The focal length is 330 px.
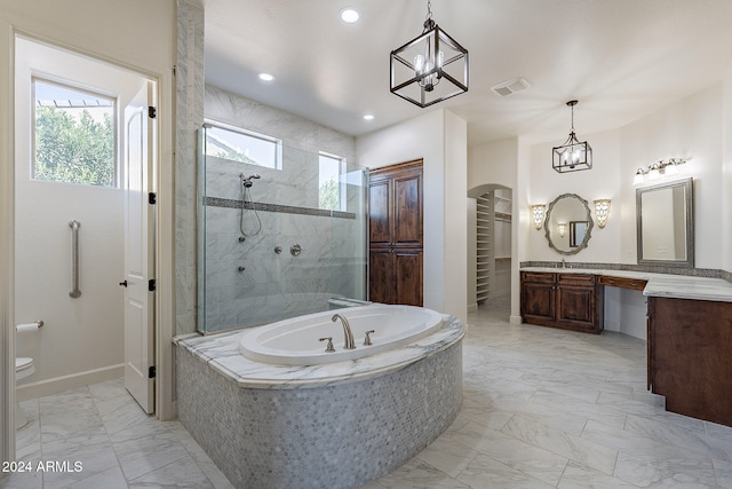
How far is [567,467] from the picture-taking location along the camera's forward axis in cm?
183

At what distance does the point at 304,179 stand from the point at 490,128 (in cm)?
307

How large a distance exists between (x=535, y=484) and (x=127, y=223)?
334 cm

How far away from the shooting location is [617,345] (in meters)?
4.16

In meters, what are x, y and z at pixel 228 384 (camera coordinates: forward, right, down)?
(1.69, -0.70, 0.71)

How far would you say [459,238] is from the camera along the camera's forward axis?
14.8ft

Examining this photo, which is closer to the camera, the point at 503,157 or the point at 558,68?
the point at 558,68

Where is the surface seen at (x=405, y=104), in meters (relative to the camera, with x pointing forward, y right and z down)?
(4.14, 0.49, -1.75)

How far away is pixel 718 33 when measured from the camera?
8.87 ft

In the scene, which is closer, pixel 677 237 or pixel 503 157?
pixel 677 237

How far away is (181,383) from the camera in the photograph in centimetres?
226

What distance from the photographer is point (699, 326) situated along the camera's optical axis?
7.72 ft

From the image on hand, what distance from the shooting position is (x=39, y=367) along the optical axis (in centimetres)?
268

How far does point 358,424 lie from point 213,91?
12.4 feet

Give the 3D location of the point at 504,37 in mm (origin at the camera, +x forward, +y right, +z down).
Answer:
(2801, 1177, -1754)

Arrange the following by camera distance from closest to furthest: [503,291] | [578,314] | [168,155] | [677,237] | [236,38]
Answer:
1. [168,155]
2. [236,38]
3. [677,237]
4. [578,314]
5. [503,291]

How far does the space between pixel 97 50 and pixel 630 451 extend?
4039mm

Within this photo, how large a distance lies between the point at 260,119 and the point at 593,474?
448 centimetres

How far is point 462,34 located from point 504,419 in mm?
3041

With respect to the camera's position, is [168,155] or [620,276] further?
[620,276]

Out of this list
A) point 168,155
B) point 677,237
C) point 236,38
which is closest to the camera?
point 168,155

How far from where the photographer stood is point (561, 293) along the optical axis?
16.1ft

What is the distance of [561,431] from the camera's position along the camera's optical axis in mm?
2199
